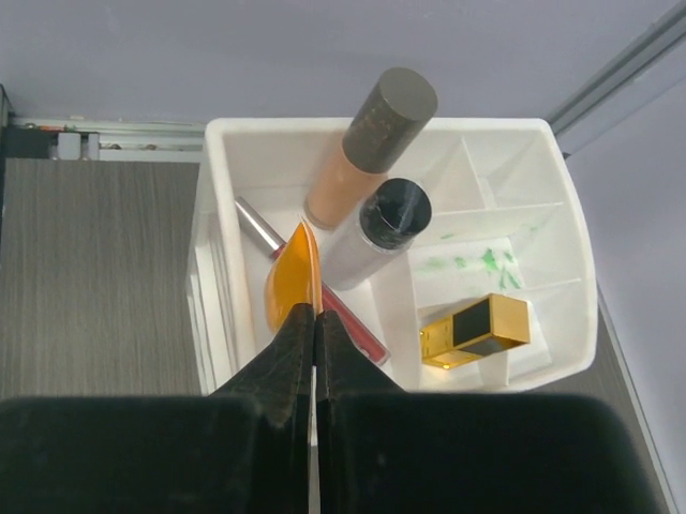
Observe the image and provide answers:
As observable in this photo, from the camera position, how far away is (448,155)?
0.31m

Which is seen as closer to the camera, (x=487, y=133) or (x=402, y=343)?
(x=402, y=343)

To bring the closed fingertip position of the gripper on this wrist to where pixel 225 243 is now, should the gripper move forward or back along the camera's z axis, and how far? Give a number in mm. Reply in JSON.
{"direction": "forward", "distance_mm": 67}

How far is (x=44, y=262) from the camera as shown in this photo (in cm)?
42.4

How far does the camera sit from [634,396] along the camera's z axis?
614mm

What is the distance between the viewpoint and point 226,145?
24.3 cm

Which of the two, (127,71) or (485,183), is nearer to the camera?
(485,183)

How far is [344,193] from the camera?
0.26 meters

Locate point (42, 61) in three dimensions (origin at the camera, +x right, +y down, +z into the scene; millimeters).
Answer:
(-302, -196, 451)

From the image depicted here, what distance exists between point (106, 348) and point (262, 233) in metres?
0.24

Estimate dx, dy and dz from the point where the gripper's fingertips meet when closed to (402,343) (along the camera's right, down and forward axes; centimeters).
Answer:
(4.3, 3.0, 12.1)

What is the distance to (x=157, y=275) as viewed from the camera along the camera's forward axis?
45.7 cm

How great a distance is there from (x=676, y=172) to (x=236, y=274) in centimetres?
59.0

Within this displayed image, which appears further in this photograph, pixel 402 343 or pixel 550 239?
pixel 550 239

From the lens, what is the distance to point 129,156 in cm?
50.9

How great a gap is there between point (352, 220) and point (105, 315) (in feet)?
1.01

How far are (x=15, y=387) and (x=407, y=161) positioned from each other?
37.6 centimetres

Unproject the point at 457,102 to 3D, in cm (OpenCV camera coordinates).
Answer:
(15.6, -21.3, 64.4)

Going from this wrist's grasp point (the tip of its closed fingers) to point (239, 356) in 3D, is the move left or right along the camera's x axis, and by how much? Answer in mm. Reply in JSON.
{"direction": "left", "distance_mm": 39}

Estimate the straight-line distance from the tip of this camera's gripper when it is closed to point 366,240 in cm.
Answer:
8.7

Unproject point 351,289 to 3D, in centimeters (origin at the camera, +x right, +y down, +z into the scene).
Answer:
(0.5, 2.1, 29.3)

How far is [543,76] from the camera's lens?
0.62 m

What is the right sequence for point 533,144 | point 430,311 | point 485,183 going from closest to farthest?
point 430,311
point 533,144
point 485,183

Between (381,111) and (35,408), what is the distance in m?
0.20

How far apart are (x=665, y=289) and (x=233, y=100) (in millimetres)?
586

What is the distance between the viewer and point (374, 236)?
8.84 inches

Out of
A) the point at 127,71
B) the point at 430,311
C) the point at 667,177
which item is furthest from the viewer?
the point at 667,177
